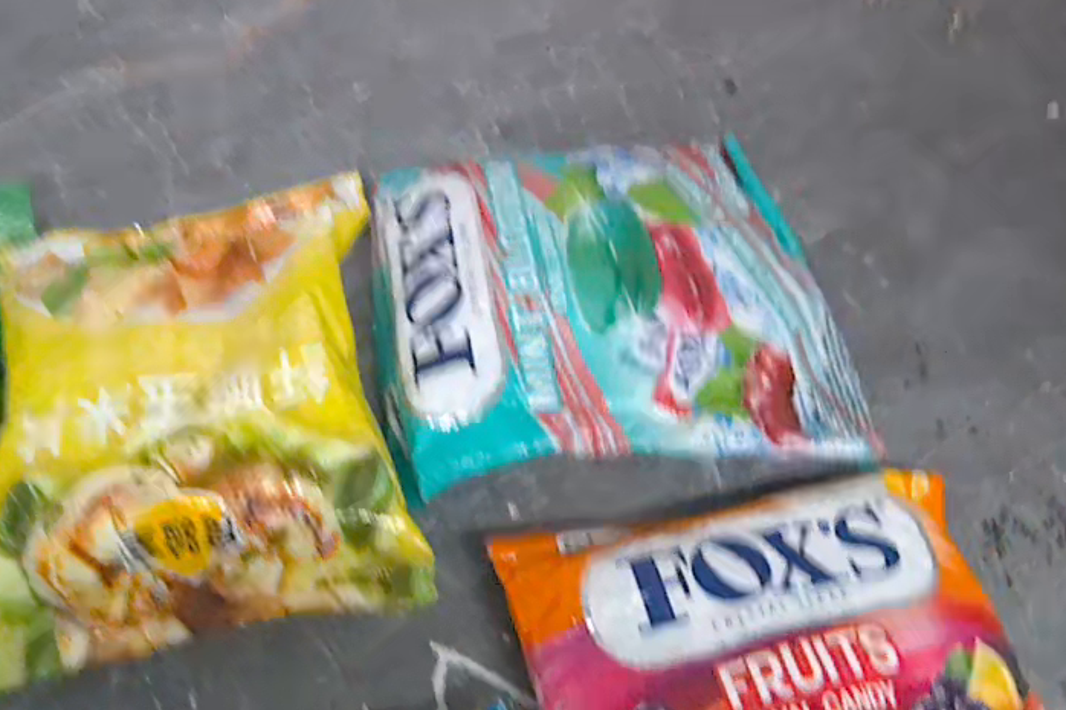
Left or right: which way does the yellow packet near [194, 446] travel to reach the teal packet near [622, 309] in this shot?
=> Right.
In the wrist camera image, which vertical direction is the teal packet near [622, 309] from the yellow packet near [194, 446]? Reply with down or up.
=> Up.
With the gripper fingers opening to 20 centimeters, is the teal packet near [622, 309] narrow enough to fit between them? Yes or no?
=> Yes.
